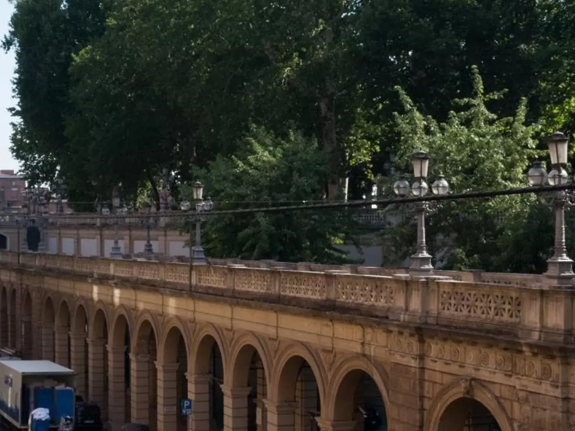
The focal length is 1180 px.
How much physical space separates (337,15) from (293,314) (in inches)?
657

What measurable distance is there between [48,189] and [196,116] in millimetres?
30375

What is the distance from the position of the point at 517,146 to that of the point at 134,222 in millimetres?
32507

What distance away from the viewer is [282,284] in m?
29.6

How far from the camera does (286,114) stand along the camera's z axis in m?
43.2

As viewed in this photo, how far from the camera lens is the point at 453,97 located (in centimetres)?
3938

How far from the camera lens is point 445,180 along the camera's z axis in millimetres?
26911

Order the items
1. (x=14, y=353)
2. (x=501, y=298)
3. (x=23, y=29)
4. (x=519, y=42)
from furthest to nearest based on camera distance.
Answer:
(x=23, y=29), (x=14, y=353), (x=519, y=42), (x=501, y=298)

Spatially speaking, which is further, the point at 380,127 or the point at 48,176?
the point at 48,176

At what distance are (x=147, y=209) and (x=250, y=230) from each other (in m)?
26.1

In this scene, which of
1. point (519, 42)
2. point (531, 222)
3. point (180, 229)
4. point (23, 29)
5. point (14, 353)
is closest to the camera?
point (531, 222)

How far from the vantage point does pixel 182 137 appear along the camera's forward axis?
2242 inches

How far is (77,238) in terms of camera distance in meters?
69.6

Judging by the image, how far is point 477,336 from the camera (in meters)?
21.1

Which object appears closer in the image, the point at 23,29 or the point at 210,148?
the point at 210,148

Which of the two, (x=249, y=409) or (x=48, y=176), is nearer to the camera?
(x=249, y=409)

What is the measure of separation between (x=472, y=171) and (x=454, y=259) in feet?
7.76

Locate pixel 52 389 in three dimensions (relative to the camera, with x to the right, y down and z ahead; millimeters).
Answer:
(-8057, 5974, 40118)

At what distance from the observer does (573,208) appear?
30428 mm

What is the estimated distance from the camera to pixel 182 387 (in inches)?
1860

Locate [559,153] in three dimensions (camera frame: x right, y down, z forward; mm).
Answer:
(4384, -1006, 19136)

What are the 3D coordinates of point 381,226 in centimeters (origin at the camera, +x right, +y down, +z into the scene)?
(339, 40, 4267)

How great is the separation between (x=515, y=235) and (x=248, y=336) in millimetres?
7819
